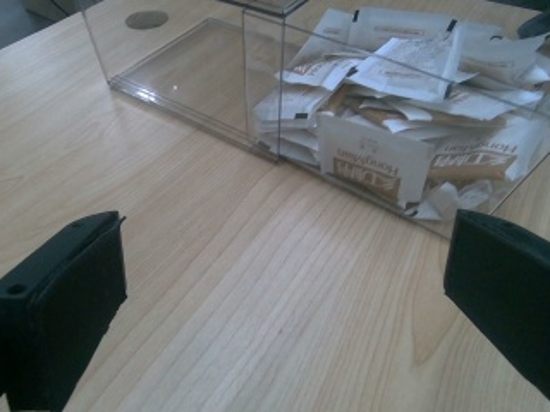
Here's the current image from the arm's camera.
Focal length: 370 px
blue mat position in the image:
no blue mat visible
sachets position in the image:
[404, 103]
